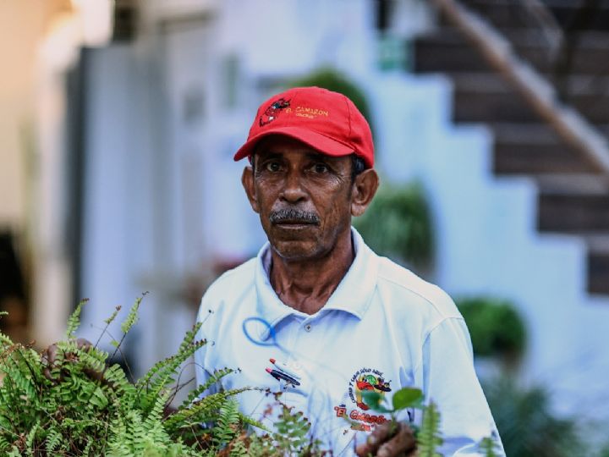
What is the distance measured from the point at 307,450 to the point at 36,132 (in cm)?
921

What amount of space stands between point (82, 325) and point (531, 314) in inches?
192

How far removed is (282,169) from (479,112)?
3643mm

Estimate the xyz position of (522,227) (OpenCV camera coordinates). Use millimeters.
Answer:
(1000, -6, 5227)

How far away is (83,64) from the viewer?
8.79m

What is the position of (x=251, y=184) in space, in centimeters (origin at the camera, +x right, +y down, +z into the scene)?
(-11, -10, 244)

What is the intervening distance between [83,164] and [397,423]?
748cm

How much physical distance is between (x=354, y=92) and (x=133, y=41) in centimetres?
314

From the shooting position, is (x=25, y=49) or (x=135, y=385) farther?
(x=25, y=49)

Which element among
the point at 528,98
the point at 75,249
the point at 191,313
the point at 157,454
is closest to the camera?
the point at 157,454

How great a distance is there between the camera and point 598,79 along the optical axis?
5.83 m

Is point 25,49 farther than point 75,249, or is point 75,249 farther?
point 25,49

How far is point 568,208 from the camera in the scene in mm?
5238

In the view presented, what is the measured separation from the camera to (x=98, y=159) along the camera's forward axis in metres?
8.78

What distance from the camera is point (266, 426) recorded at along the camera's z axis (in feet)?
6.74

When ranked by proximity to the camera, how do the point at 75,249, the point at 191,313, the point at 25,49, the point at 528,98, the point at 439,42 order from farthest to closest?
the point at 25,49, the point at 75,249, the point at 191,313, the point at 439,42, the point at 528,98

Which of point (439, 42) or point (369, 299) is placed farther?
point (439, 42)

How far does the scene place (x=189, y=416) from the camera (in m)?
2.03

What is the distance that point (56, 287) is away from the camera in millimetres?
9665

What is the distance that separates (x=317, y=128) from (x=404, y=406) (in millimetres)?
697

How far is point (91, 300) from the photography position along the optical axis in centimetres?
870

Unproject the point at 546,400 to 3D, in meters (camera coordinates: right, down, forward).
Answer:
(1.03, 0.73, 4.84)

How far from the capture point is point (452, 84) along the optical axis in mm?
5761
